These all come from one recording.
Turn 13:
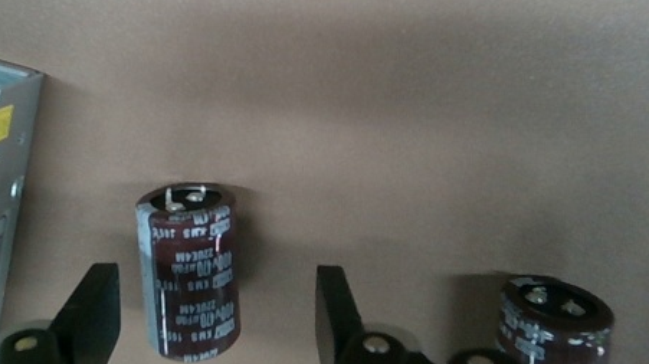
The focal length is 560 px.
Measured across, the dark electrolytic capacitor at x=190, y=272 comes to 2.7 cm.
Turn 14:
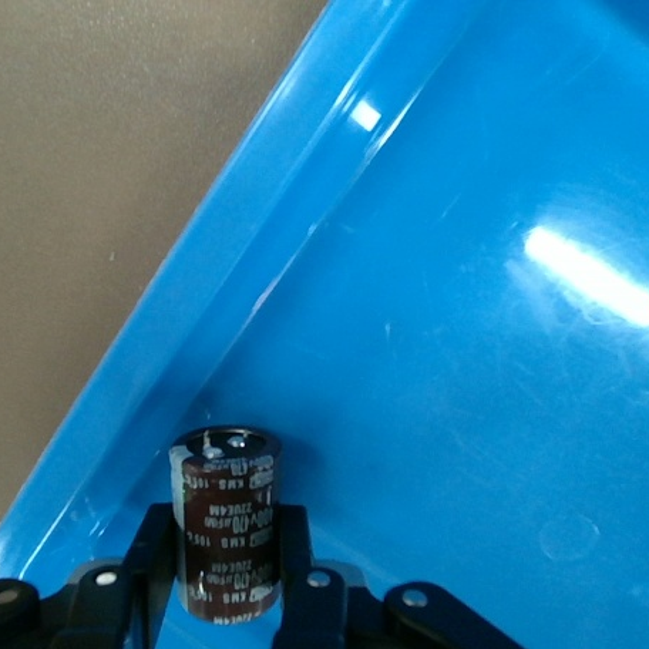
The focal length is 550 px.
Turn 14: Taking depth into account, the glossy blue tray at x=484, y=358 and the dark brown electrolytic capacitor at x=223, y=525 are 8.1 cm apart.
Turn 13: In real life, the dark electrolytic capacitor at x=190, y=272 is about 5.2 cm long.
